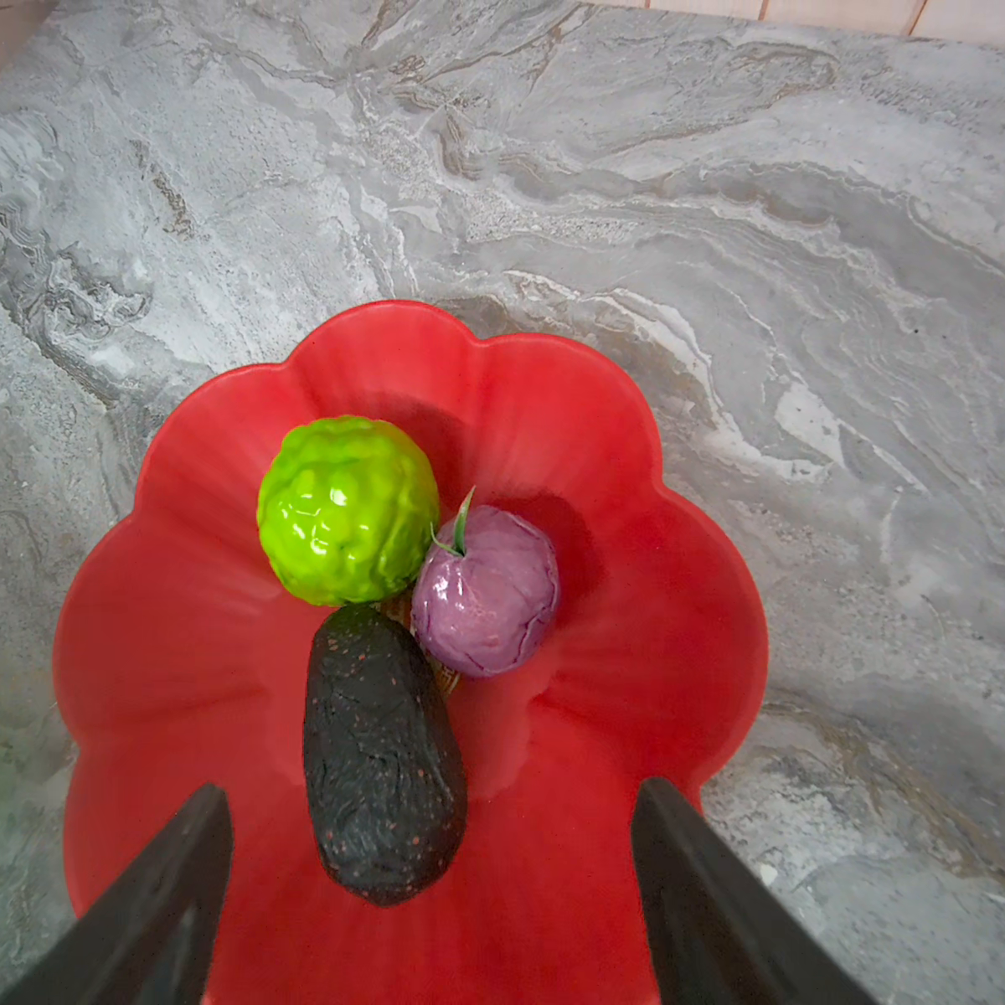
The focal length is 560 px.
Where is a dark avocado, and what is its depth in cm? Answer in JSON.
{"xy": [382, 756], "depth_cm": 17.7}
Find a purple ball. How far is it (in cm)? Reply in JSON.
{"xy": [487, 591], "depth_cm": 18.8}
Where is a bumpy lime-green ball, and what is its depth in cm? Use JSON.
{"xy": [347, 509], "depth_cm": 19.3}
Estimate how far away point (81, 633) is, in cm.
22.9
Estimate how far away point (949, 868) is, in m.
0.178
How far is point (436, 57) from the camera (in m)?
0.368
